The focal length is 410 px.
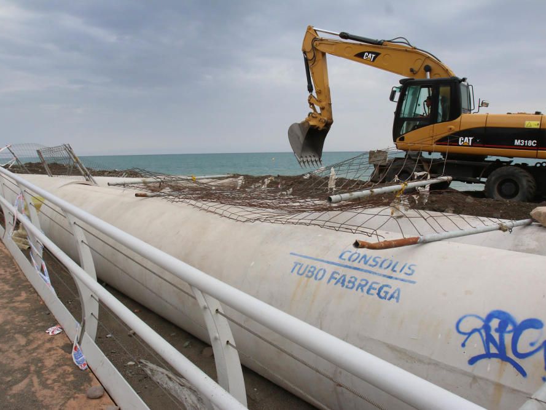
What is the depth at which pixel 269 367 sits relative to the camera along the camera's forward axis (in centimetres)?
318

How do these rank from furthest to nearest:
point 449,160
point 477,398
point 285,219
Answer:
1. point 449,160
2. point 285,219
3. point 477,398

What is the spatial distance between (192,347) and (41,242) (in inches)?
67.4

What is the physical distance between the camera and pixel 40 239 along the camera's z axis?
2.98m

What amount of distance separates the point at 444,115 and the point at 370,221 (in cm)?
631

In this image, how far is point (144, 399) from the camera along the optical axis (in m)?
3.11

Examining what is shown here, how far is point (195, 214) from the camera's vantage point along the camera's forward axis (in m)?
4.51

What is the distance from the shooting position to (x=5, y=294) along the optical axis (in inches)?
147

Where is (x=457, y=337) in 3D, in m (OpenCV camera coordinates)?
(1.02, 0.73, 2.27)

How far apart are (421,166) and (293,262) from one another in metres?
8.63

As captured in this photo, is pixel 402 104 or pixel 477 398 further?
pixel 402 104

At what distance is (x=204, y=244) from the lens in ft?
12.9

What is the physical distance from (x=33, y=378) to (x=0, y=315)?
1069 millimetres

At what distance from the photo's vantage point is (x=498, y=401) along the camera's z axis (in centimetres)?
210

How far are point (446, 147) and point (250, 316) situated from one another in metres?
10.1

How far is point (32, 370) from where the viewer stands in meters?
2.65

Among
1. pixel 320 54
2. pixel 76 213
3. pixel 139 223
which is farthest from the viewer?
pixel 320 54

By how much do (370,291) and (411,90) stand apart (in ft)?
29.4

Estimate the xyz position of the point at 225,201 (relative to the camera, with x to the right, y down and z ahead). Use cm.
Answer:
(-57, -4, 493)

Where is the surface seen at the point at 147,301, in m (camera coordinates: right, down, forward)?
(-1.38, 1.06, 4.51)

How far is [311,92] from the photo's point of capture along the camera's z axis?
12946mm

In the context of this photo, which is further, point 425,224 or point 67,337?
point 425,224

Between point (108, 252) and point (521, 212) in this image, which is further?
point (521, 212)
